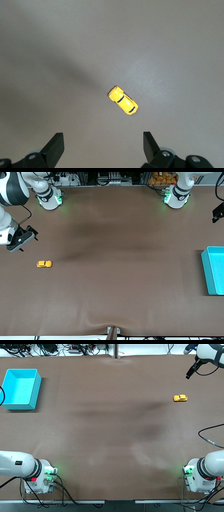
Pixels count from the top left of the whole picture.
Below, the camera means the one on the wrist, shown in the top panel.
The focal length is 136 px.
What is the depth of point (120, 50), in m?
0.43
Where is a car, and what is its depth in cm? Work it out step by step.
Location: (122, 100)
Edge pixels: (111, 90), (135, 112)
Apparent span = √((135 - 111)² + (112 - 90)²) = 33 px
Actual span ≈ 10.6 cm
Distance = focal length × actual span / apparent span = 136 × 10.6 / 33 = 43.7 cm
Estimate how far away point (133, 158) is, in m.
0.47
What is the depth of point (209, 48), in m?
0.43
